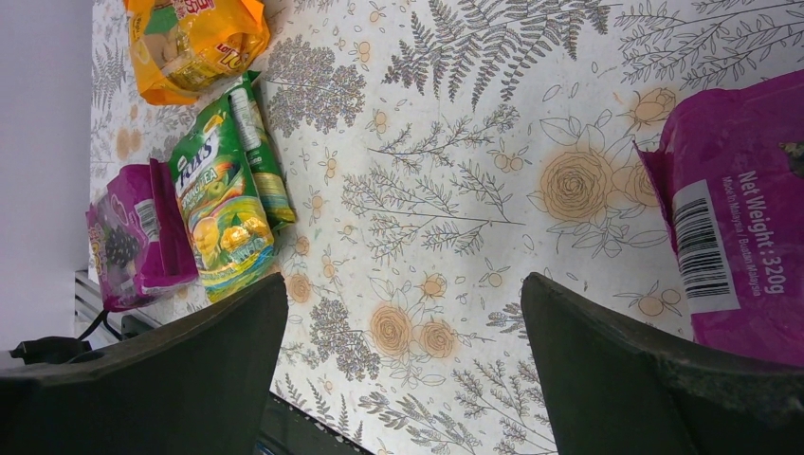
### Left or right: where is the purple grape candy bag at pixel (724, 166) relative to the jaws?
right

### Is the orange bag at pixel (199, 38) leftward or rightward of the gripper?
left

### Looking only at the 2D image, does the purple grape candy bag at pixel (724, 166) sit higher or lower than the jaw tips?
higher

